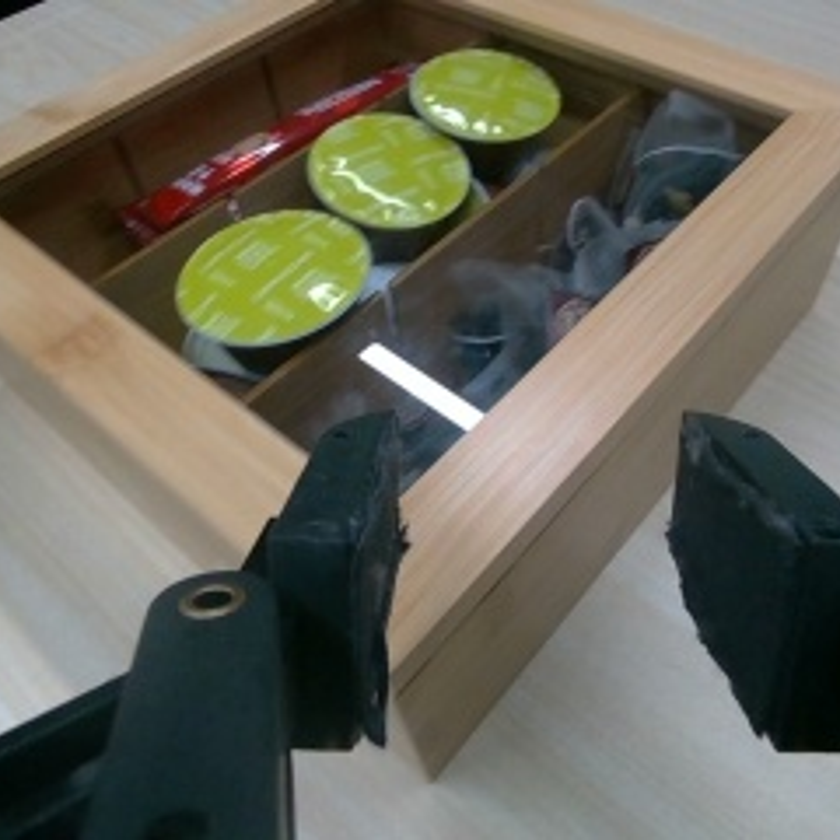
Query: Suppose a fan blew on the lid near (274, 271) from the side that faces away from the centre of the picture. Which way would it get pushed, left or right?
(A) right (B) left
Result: A
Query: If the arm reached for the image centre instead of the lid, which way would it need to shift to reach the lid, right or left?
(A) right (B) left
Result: B
